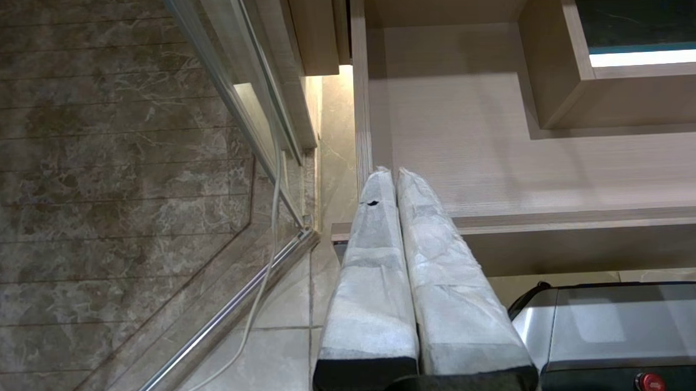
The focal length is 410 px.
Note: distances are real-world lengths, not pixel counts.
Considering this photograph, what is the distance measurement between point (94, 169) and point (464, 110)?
748 millimetres

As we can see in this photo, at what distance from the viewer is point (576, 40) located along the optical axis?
486 millimetres

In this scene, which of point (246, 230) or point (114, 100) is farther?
point (114, 100)

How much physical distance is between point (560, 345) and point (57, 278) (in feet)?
2.80

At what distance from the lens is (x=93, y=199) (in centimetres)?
82.0

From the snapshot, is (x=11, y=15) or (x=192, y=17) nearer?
(x=192, y=17)

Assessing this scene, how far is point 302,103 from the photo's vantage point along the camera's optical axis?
68.8 centimetres

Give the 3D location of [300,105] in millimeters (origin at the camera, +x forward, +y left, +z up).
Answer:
(689, 84, 150)

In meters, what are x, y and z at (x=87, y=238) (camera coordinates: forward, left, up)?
(0.786, 0.508, -0.084)

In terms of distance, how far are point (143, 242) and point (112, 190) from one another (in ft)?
0.46

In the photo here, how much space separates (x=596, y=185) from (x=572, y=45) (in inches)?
7.54

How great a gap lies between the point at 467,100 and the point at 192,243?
56.0cm

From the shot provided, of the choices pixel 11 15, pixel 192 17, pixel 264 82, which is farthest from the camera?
pixel 11 15

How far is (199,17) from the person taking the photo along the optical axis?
0.31 meters

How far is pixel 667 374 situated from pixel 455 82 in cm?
46.9

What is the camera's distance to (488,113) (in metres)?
0.60

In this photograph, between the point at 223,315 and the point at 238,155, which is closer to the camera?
the point at 223,315

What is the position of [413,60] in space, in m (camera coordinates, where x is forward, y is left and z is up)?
(0.636, -0.100, 0.210)

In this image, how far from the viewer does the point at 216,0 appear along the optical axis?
351 mm

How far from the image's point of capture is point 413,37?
650 millimetres

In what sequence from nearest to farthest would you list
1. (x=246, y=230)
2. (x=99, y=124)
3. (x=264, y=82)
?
(x=264, y=82), (x=246, y=230), (x=99, y=124)

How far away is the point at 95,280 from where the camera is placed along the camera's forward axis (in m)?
0.75

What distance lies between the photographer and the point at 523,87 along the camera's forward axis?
605mm
